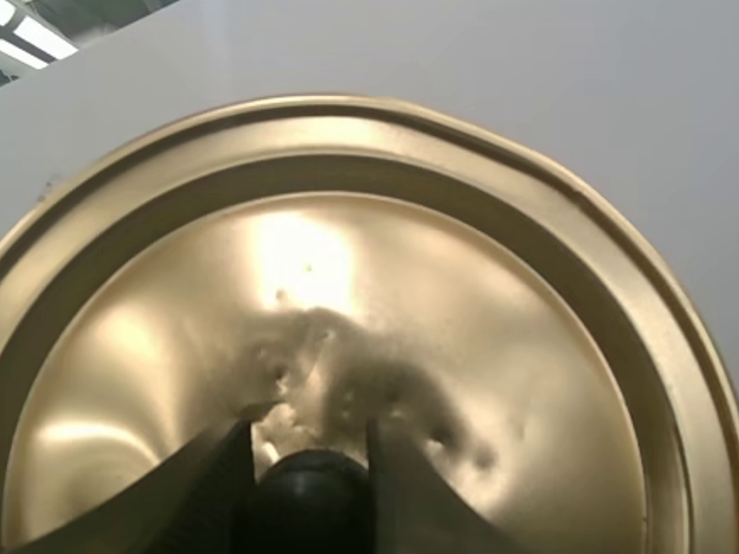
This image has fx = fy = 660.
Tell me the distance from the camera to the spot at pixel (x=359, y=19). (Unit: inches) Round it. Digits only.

14

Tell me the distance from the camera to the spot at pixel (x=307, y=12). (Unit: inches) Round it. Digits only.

14

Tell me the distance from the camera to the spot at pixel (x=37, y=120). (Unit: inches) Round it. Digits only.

15

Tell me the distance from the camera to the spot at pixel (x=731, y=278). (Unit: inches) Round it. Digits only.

12

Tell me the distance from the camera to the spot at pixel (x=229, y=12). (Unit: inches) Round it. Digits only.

15

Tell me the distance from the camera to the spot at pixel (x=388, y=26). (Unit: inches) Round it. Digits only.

14

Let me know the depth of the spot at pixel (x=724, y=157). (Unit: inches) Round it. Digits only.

13

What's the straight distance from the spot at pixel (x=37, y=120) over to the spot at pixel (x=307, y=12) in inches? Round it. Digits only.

7

